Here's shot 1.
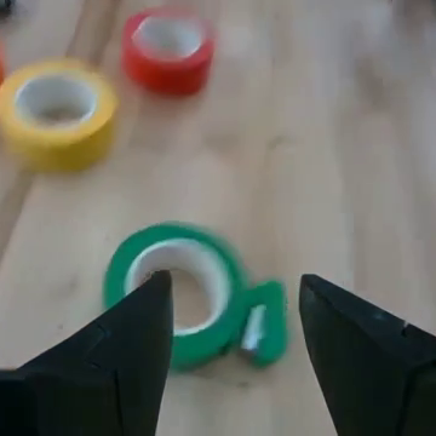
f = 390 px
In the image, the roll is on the left.
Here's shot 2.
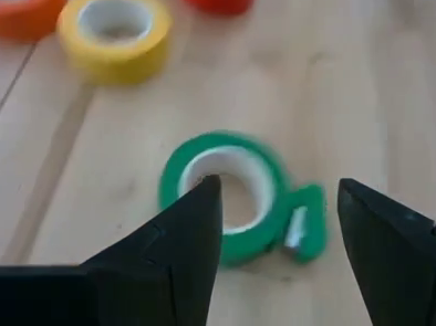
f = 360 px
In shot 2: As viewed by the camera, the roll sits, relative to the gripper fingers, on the left.
